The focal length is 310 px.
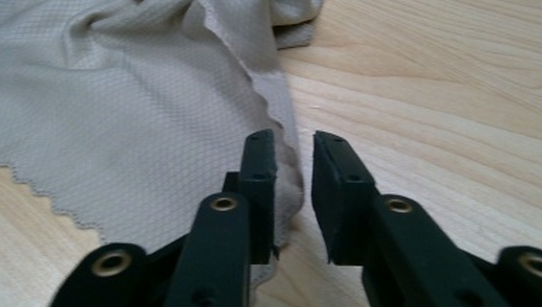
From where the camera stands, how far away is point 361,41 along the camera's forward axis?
0.175 meters

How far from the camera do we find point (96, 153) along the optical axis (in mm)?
134

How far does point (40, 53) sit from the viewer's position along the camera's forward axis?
0.169 metres

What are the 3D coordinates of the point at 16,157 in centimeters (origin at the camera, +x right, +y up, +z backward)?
(-12.1, -0.2, -14.4)

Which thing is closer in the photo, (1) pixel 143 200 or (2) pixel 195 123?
(1) pixel 143 200

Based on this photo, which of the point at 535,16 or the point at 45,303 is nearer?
the point at 45,303

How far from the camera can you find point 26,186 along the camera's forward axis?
137 mm

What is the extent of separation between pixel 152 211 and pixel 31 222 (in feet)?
0.193

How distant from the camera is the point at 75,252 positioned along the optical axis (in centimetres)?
12.2

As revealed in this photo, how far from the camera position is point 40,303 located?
114 mm

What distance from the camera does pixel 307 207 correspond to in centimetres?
11.3

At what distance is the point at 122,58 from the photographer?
168 mm

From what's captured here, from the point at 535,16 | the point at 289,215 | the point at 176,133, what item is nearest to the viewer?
the point at 289,215

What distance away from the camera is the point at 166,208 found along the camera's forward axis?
11.5cm

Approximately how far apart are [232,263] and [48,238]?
0.366 ft

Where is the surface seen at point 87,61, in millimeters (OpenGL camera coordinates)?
(-102, 51, -167)

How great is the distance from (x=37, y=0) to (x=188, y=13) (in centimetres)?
11.0

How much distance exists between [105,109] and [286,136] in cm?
8.7

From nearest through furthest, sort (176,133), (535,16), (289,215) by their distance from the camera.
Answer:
(289,215) → (176,133) → (535,16)

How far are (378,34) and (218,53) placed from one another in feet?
0.307

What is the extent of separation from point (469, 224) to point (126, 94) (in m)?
0.163

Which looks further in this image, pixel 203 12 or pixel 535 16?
pixel 535 16

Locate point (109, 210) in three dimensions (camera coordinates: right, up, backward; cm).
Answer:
(-6.1, -2.1, -11.6)
